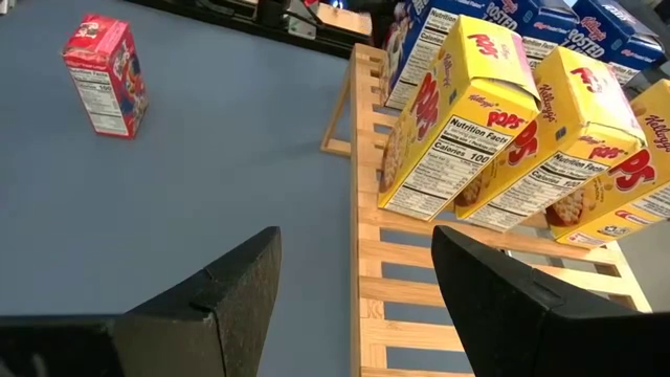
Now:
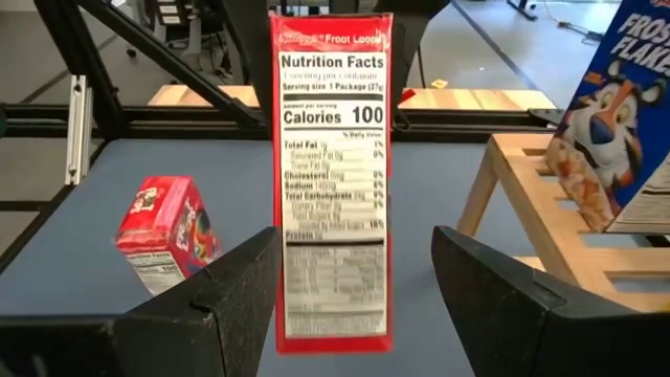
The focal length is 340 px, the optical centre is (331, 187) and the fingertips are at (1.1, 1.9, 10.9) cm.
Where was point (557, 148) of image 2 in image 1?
[383, 56]
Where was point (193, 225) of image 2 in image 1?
[126, 64]
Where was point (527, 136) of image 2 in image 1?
[373, 49]
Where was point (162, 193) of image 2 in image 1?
[103, 28]
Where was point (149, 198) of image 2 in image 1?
[92, 29]
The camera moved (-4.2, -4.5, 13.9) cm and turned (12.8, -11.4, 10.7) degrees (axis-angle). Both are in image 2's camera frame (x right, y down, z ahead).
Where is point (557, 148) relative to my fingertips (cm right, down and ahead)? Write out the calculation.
Match in image 1: (383, 56)
Lens distortion: small
With the camera's turn undone = (383, 56) rotated by (-12.8, 11.4, -10.7) degrees = (431, 120)
Parallax in x = 431 - 557 = -126 px
Pixels from centre = 431 - 331 = 100 px
Depth = (focal length * move right - pixels from centre * move ahead) / parallax = (340 * (-4.2) - 100 * 13.9) / (-126) = (-1428 - 1390) / (-126) = -2818 / (-126) = 22.4 cm
Right of the camera ≈ 15.1 cm
Down from the camera ≈ -2.6 cm
Offset = (right, down, depth) - fingertips = (15.1, -2.6, 22.4) - (1.1, 1.9, 10.9) = (14.0, -4.5, 11.5) cm
Between the fingers? no
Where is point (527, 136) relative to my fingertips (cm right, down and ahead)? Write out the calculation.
Match in image 1: (373, 49)
Lens distortion: small
With the camera's turn undone = (373, 49) rotated by (-12.8, 11.4, -10.7) degrees = (420, 116)
Parallax in x = 420 - 527 = -107 px
Pixels from centre = 420 - 331 = 89 px
Depth = (focal length * move right - pixels from centre * move ahead) / parallax = (340 * (-4.2) - 89 * 13.9) / (-107) = (-1428 - 1237.1) / (-107) = -2665.1 / (-107) = 24.9 cm
Right of the camera ≈ 14.5 cm
Down from the camera ≈ -3.8 cm
Offset = (right, down, depth) - fingertips = (14.5, -3.8, 24.9) - (1.1, 1.9, 10.9) = (13.4, -5.7, 14.0) cm
Between the fingers? no
